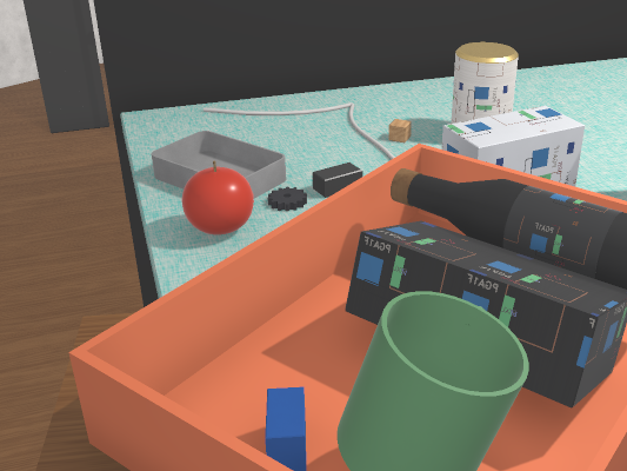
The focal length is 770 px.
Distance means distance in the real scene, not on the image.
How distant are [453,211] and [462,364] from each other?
182 mm

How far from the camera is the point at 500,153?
0.74m

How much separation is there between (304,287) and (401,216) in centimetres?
15.0

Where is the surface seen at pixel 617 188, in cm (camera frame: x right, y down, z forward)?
(33.1, -5.1, 82.2)

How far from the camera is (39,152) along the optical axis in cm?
256.6

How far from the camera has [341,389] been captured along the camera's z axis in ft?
1.81

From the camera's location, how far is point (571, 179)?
2.627ft

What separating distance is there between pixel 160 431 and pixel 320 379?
0.14 m

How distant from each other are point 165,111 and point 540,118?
50.8 cm

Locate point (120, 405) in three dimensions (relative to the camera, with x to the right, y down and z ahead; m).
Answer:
(-0.114, 0.101, 0.470)

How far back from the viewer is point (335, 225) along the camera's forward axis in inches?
26.13

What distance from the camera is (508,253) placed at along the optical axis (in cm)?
58.4

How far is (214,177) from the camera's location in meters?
0.73

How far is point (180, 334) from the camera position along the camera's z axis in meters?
0.55

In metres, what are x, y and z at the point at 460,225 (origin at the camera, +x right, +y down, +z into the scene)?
(0.120, -0.008, 0.623)

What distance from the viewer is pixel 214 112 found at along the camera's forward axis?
1044mm
